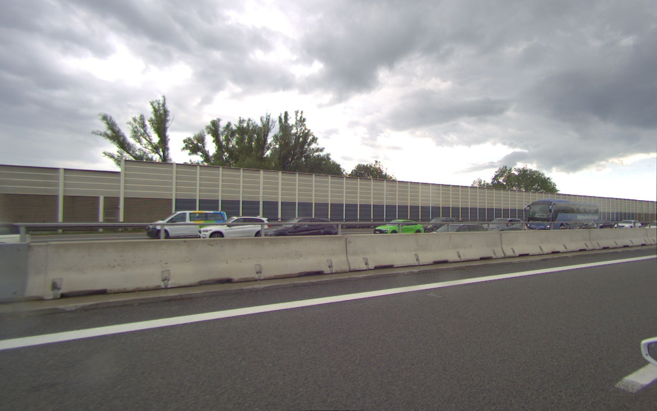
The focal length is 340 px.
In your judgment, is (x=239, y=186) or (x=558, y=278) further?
(x=239, y=186)

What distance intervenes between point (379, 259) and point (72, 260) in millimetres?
6086

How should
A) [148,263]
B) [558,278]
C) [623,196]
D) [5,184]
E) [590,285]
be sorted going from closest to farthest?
1. [148,263]
2. [590,285]
3. [558,278]
4. [5,184]
5. [623,196]

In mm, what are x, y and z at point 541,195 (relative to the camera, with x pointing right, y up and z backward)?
(37851, 2126, -60679)

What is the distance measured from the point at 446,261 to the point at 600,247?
8650mm

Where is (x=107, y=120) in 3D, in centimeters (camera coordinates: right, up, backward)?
(-2745, 1027, -4136)

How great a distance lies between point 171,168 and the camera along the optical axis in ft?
98.1

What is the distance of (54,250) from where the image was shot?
5218 millimetres

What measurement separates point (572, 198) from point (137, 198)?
74.2 meters

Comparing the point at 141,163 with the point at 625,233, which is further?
the point at 141,163

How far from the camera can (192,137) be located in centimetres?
5977

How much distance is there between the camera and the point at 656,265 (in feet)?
31.5

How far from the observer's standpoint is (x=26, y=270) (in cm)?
505

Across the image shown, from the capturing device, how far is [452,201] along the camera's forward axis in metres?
48.8

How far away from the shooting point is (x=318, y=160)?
2188 inches

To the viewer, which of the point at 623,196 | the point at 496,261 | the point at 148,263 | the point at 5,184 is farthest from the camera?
the point at 623,196

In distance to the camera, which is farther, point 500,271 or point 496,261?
point 496,261

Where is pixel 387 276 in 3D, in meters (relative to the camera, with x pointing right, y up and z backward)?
(1.21, -1.43, -7.28)

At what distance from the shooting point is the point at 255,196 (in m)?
33.9

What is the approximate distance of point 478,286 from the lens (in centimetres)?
650

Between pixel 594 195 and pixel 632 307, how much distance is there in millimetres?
83284

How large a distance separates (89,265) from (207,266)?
1816 mm

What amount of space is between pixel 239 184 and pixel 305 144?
33.4 m
